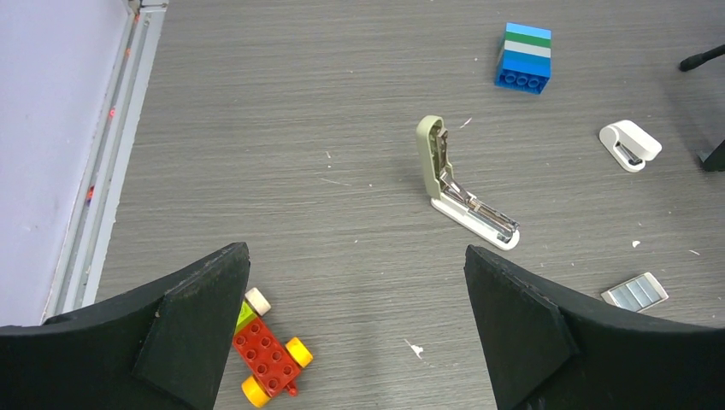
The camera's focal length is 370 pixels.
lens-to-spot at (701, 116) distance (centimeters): 50.0
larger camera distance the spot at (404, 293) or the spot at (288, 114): spot at (288, 114)
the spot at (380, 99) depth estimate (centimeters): 49.8
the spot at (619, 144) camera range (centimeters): 46.1
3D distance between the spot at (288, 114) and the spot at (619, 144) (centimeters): 42.3
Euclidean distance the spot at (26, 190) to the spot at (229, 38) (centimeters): 32.2
